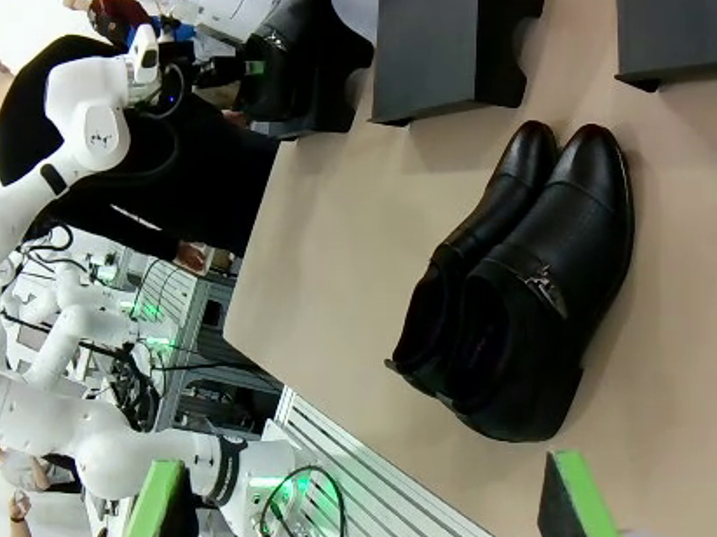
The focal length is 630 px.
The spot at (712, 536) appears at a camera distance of 344 mm.
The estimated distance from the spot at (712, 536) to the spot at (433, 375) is 261 mm.
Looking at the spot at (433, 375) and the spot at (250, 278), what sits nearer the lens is the spot at (433, 375).
